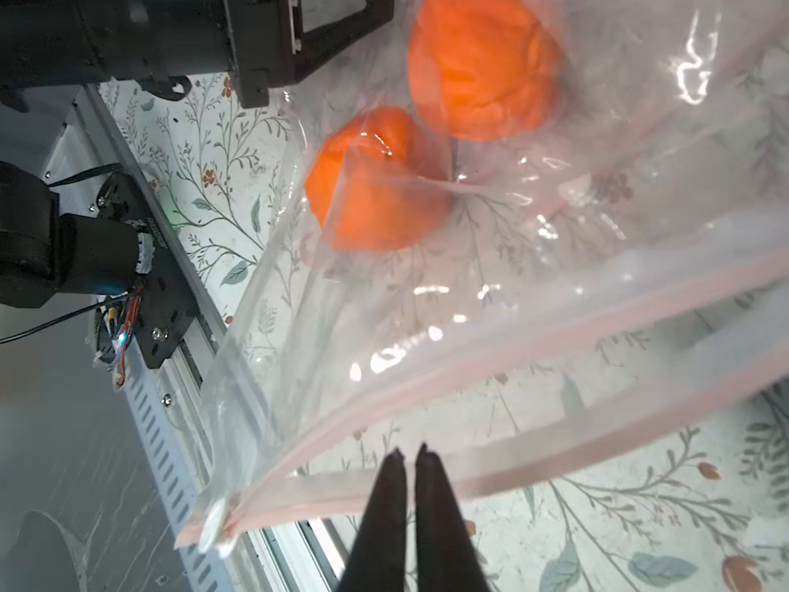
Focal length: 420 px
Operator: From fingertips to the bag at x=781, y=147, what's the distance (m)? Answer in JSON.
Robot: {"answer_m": 0.18}
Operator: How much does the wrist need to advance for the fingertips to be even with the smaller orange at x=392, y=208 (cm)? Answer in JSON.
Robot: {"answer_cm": 13}
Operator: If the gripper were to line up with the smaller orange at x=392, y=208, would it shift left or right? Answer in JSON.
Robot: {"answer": "left"}
